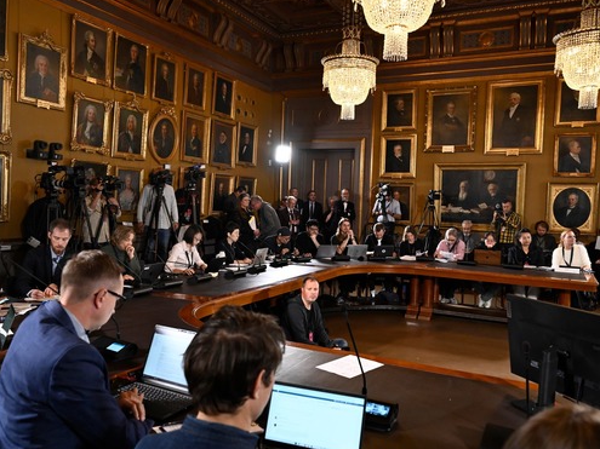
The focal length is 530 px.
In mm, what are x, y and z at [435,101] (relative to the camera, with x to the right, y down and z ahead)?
(2664, -2427, 10493)

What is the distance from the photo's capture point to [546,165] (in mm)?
9702

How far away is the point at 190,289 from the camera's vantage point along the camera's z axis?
15.1ft

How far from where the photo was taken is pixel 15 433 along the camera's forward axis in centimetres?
161

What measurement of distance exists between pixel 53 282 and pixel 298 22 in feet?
27.2

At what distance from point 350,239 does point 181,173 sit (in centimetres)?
310

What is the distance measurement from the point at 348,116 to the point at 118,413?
6.98 meters

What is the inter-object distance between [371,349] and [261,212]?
4400mm

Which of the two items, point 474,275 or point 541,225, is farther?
point 541,225

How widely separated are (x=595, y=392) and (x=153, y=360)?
181 centimetres

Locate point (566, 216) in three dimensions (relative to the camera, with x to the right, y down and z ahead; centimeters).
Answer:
(475, -15, 954)

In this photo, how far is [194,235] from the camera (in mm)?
6155

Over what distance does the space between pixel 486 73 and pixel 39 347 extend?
10.1m

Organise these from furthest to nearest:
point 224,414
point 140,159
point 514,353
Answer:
point 140,159 → point 514,353 → point 224,414

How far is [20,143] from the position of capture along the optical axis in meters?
6.44

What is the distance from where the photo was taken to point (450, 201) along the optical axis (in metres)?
10.3

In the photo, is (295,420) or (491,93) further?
(491,93)

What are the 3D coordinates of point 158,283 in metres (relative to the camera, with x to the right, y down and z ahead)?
(-1.24, 0.52, 4.60)

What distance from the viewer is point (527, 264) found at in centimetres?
774

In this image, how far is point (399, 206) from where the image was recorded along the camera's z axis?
10673 millimetres

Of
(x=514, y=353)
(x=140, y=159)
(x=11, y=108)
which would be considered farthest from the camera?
(x=140, y=159)

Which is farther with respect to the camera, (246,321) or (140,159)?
(140,159)

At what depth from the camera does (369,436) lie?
1.95 metres
